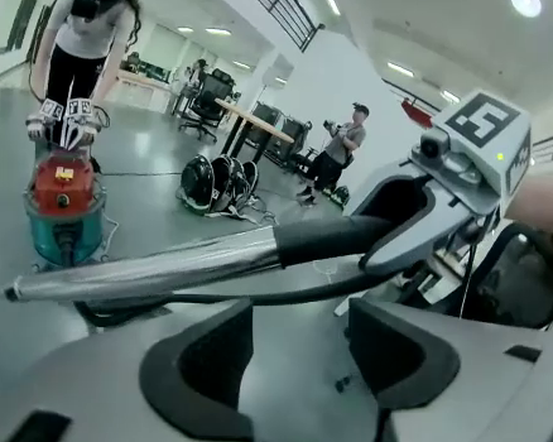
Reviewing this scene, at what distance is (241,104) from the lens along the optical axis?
4252 mm

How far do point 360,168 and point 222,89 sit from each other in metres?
3.298

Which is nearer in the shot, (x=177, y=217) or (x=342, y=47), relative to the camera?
(x=177, y=217)

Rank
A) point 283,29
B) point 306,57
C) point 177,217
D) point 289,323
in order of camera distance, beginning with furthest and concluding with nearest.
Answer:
1. point 306,57
2. point 283,29
3. point 177,217
4. point 289,323

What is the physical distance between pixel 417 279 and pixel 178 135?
332.7 cm

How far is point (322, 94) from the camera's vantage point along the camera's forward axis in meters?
4.046

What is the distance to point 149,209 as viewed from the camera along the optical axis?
1.214m

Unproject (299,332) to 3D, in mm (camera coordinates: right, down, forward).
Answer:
(123, 656, 1035)

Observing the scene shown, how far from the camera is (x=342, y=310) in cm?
125.1

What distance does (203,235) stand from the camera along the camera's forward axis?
1.306 meters

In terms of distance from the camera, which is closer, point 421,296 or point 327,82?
point 421,296

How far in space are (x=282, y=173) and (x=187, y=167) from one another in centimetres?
276.6

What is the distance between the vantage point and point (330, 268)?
1804 mm

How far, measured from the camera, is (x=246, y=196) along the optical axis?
1657 mm

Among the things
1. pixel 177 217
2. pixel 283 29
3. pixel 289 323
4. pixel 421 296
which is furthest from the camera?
pixel 283 29

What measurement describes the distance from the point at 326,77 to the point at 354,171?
253.6 cm

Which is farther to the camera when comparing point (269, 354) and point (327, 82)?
point (327, 82)

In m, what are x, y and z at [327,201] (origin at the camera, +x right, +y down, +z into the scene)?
(1.076, -0.411, 3.919)

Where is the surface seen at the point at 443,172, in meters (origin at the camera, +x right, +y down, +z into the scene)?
(0.154, -0.043, 0.134)

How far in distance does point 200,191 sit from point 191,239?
334 mm

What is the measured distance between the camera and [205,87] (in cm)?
286.6

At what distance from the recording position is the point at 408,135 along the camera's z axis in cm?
338.3

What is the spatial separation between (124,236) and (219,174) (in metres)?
0.786
